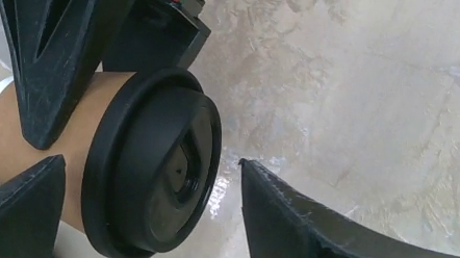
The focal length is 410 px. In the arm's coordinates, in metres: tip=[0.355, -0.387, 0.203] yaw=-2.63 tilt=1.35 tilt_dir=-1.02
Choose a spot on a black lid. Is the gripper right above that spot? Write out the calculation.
Black lid: pixel (154, 154)
Spot straight below the gripper: (152, 171)
Error right in the picture ≈ 0.001 m
Error up in the picture ≈ 0.006 m
Picture right, in the arm's axes = (cos(yaw), sin(yaw)) = (cos(-2.63), sin(-2.63)) = (-0.872, -0.490)
Picture up, in the arm's axes = (-sin(yaw), cos(yaw)) = (0.490, -0.872)
Move = error right * picture right + error up * picture up = 0.001 * (-0.872, -0.490) + 0.006 * (0.490, -0.872) = (0.002, -0.006) m
Target = tip + move = (0.355, -0.387) + (0.002, -0.006) = (0.357, -0.393) m
Distance to move = sqrt(0.002^2 + (-0.006)^2) = 0.006 m
Lined up (within 0.02 m)? 0.006 < 0.02, so yes
